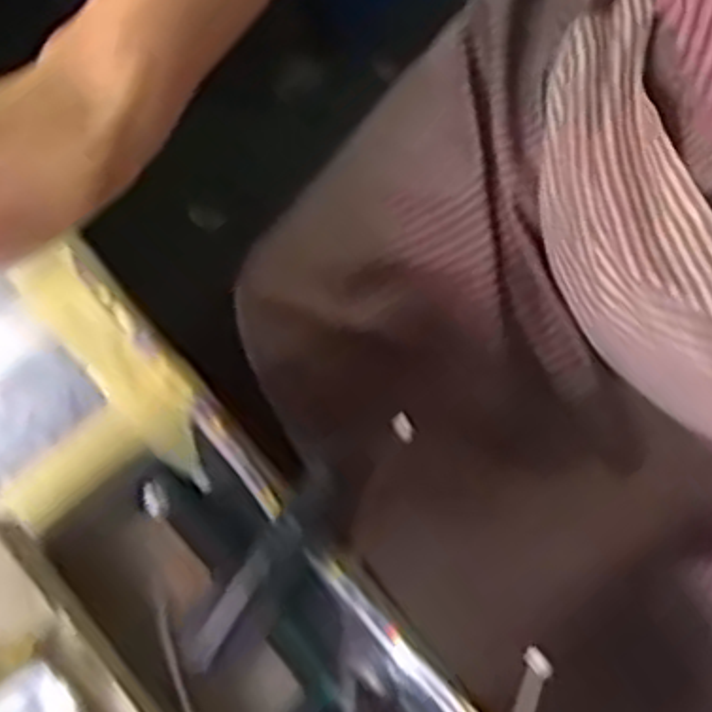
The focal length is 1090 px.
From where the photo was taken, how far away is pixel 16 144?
29.9cm

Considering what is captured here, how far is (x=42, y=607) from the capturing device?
33.9cm

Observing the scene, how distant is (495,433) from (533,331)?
0.170 ft

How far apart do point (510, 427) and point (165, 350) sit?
190 millimetres

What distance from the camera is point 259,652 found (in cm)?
35.2

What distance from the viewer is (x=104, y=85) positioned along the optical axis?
12.30 inches

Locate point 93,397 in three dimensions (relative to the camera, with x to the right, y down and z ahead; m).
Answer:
(-0.087, 0.012, 0.398)

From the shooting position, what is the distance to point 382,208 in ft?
1.78

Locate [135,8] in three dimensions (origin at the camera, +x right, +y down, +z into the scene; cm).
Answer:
(-6.3, -10.1, 32.2)

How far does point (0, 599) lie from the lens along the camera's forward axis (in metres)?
0.34

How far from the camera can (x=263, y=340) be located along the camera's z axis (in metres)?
0.57

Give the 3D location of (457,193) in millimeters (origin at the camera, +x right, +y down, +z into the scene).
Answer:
(50, -79, 528)

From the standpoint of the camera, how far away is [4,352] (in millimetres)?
403

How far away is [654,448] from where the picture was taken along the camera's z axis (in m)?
0.54
